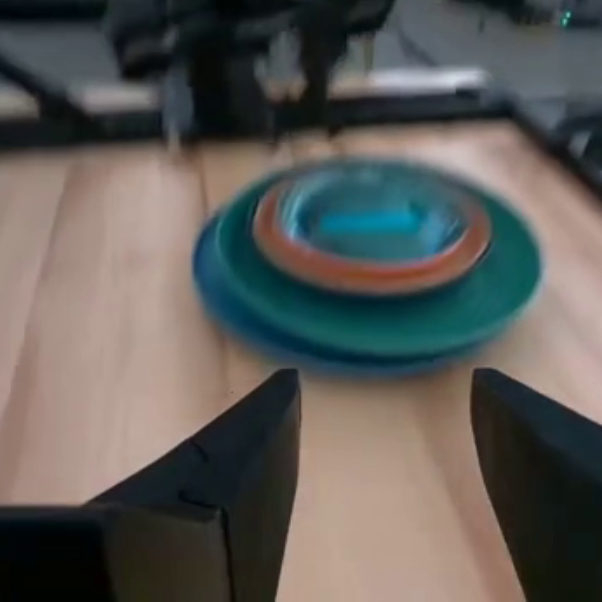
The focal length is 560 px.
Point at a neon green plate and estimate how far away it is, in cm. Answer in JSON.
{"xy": [442, 321], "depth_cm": 38.6}
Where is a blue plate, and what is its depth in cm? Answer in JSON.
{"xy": [296, 352], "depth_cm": 36.6}
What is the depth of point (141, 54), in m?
0.351
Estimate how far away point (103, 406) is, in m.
0.342
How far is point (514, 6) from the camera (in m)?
3.961
